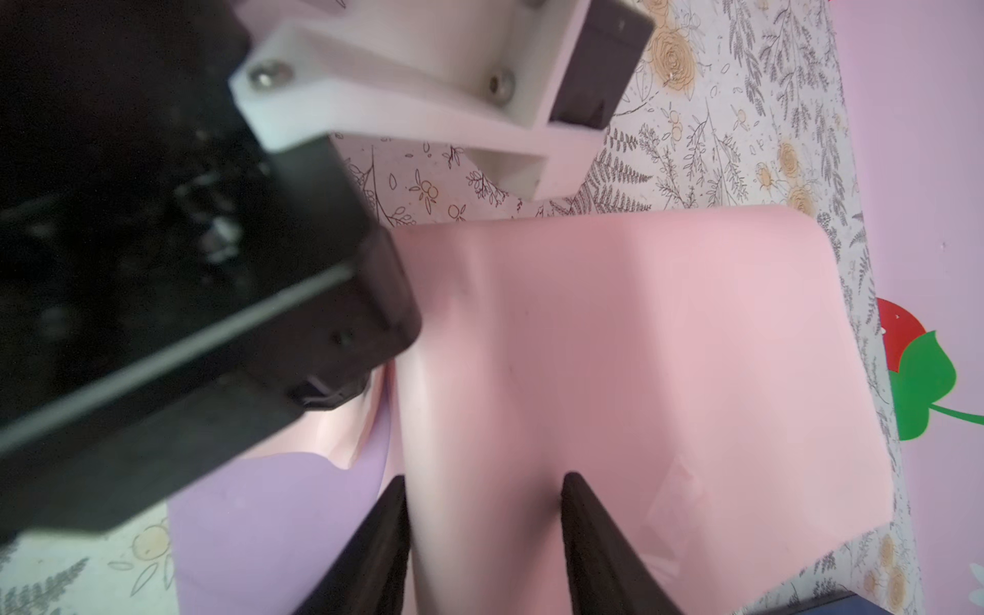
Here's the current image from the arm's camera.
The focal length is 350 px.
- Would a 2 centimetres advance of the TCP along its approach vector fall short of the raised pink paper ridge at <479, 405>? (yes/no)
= no
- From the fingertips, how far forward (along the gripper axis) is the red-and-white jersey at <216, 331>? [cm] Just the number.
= not in this picture
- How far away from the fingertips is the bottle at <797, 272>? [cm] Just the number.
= not found
